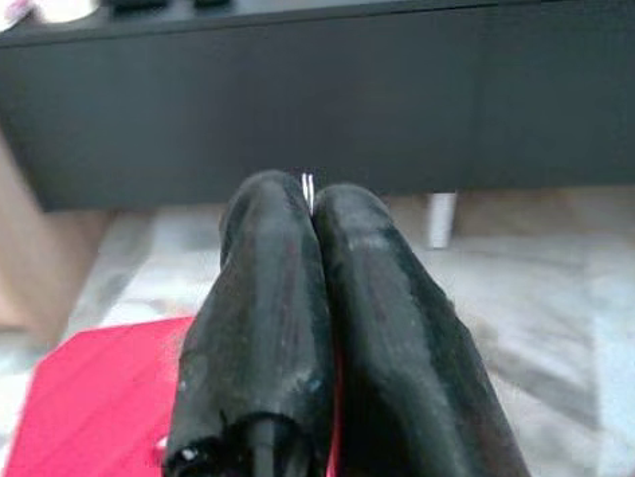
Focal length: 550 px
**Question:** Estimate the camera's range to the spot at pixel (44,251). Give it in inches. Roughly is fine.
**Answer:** Around 39 in.

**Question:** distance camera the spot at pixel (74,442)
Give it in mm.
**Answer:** It's about 426 mm away.

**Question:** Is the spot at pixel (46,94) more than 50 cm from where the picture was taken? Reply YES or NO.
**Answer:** YES

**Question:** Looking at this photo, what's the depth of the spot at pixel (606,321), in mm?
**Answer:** Looks like 1015 mm.

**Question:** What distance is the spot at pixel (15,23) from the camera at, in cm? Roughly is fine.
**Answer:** About 79 cm from the camera.

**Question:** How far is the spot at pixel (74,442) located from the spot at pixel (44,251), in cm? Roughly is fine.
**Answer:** Somewhere around 67 cm.

